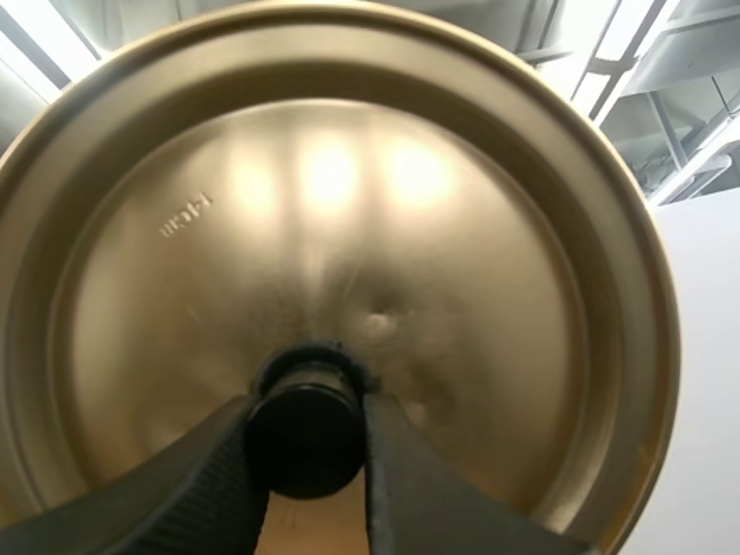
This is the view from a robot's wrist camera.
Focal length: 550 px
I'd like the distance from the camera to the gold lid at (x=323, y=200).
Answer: ~142 millimeters.
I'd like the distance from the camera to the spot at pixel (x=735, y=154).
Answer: ~3487 millimeters.
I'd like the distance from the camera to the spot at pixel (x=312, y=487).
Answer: ~115 millimeters.
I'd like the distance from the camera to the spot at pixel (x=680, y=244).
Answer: ~478 millimeters.
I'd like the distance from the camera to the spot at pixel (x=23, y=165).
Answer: ~133 millimeters.
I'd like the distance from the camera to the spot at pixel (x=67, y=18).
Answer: ~1124 millimeters.
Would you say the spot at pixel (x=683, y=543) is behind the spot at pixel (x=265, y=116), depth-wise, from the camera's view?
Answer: Yes.
